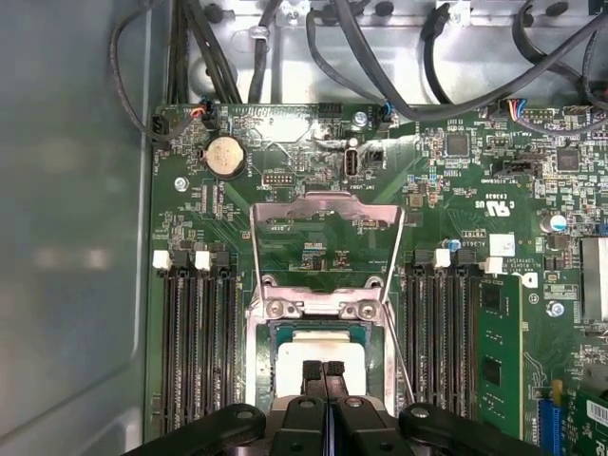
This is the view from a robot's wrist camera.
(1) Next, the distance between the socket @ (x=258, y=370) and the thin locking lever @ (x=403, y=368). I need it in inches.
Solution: approx. 2.9in
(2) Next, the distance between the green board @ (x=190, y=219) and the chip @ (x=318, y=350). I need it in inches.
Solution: approx. 3.7in
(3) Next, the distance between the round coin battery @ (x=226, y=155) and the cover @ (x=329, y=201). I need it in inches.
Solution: approx. 2.3in
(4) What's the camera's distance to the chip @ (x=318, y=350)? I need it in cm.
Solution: approx. 18.1cm
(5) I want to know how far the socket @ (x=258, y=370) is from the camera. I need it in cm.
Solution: approx. 19.1cm
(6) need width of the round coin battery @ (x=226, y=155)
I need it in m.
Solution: approx. 0.024m
